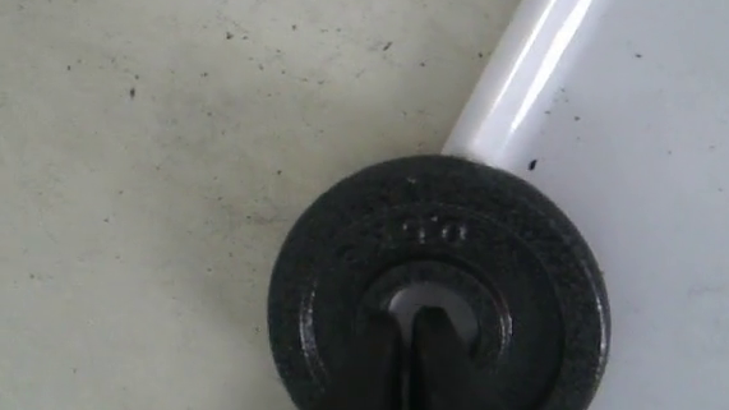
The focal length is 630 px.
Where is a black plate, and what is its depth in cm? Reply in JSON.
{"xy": [511, 253], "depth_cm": 16.2}
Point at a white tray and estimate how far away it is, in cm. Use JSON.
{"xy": [715, 137], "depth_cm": 16.2}
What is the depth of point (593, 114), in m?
0.170
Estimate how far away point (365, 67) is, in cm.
18.9
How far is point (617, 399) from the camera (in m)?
0.177
